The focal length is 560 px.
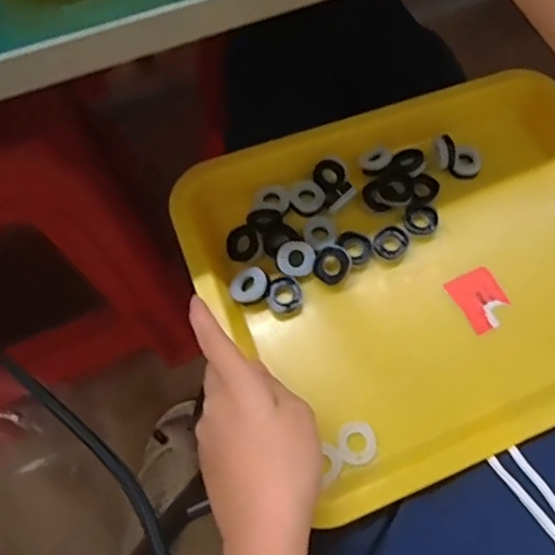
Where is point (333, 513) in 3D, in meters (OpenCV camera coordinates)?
(0.033, 0.134, 0.320)

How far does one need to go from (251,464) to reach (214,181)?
0.688ft

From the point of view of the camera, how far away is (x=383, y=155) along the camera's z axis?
0.43 metres

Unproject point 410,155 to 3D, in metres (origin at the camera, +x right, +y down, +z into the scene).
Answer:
(0.104, -0.095, 0.426)

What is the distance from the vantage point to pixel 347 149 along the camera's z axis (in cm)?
44.2

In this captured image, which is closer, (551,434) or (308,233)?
(551,434)

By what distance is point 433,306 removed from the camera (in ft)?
1.36

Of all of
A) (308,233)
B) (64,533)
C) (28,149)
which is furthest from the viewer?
(64,533)

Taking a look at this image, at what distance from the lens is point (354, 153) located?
1.456 feet

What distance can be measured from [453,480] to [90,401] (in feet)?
2.07

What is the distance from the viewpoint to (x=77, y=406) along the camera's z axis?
82.0 centimetres

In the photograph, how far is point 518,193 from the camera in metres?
0.40

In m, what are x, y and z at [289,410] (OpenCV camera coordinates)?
(0.008, 0.074, 0.313)

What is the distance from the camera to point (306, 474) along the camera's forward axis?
11.66 inches

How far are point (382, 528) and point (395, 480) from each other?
2.8cm

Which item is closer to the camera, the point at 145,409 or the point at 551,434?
the point at 551,434

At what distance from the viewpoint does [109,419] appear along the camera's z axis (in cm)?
84.1

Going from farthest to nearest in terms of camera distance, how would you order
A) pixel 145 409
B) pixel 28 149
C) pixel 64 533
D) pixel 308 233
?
pixel 145 409, pixel 64 533, pixel 28 149, pixel 308 233

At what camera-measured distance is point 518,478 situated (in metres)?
0.31

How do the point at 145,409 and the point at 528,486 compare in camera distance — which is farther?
the point at 145,409

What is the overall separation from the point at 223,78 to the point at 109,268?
0.29 meters

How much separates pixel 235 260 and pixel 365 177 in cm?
12.5

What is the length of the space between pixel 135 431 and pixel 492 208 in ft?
2.11
